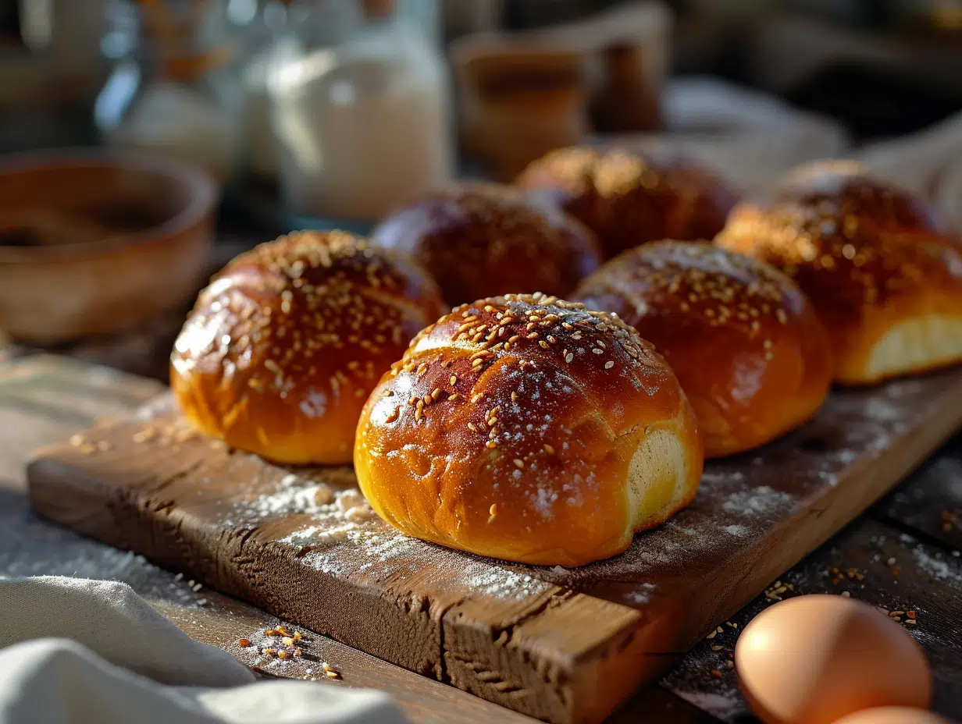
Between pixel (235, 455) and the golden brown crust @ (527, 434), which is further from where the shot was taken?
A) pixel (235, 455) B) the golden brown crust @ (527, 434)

A

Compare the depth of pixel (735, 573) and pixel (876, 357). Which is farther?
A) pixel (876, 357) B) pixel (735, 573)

A

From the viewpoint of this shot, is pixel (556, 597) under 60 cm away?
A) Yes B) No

A

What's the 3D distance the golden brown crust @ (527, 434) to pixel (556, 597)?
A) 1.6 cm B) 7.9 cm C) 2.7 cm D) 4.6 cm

D

